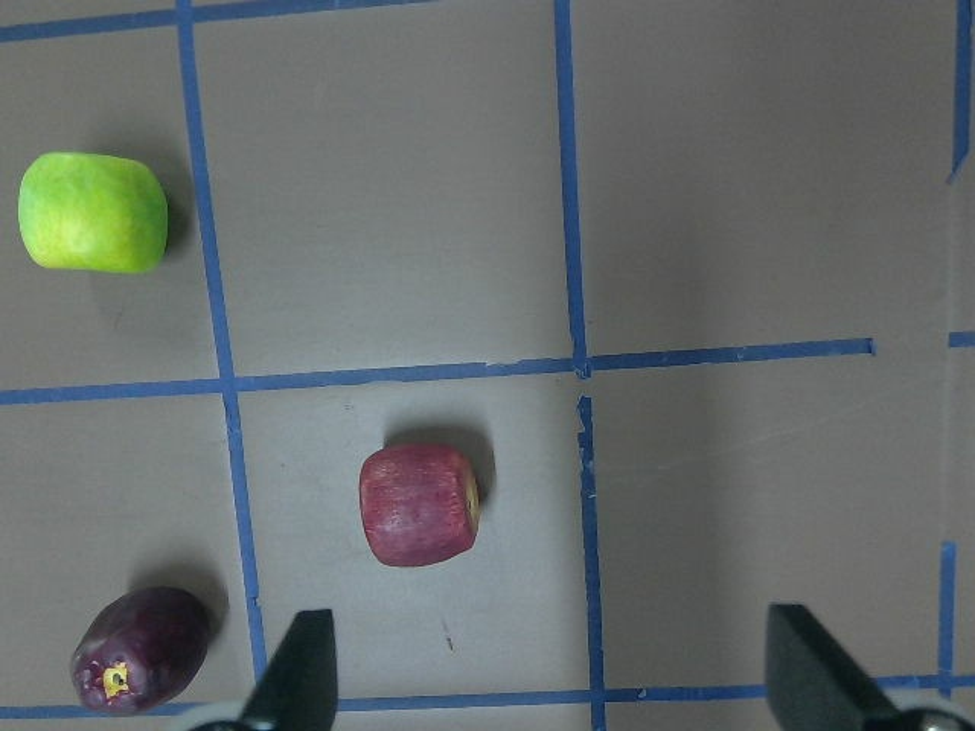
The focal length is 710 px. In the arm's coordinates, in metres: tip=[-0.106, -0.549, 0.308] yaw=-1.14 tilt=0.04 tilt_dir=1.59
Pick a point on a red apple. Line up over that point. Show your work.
Red apple: pixel (418, 488)
Where the gripper would land: (531, 407)
Gap right in the image ≈ -0.069 m
Gap up in the image ≈ -0.038 m
Image right, in the arm's axes = (cos(yaw), sin(yaw)) = (cos(-1.14), sin(-1.14)) = (0.418, -0.909)
Image up, in the arm's axes = (-sin(yaw), cos(yaw)) = (0.909, 0.418)
Move = gap right × image right + gap up × image up = -0.069 × (0.418, -0.909) + (-0.038) × (0.909, 0.418) = (-0.063, 0.047) m
Goal = tip + move = (-0.106, -0.549) + (-0.063, 0.047) = (-0.169, -0.502) m
Distance to move = √((-0.063)² + 0.047²) = 0.079 m
Lined up before moving (within 0.02 m)? 0.079 ≥ 0.02, so no
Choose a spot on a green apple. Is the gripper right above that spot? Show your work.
Green apple: pixel (93, 213)
Where the gripper would land: (531, 407)
Gap right in the image ≈ -0.251 m
Gap up in the image ≈ 0.127 m
Image right, in the arm's axes = (cos(yaw), sin(yaw)) = (cos(-1.14), sin(-1.14)) = (0.418, -0.909)
Image up, in the arm's axes = (-sin(yaw), cos(yaw)) = (0.909, 0.418)
Move = gap right × image right + gap up × image up = -0.251 × (0.418, -0.909) + 0.127 × (0.909, 0.418) = (0.011, 0.281) m
Goal = tip + move = (-0.106, -0.549) + (0.011, 0.281) = (-0.095, -0.268) m
Distance to move = √(0.011² + 0.281²) = 0.281 m
Lined up (within 0.02 m)? 0.281 ≥ 0.02, so no
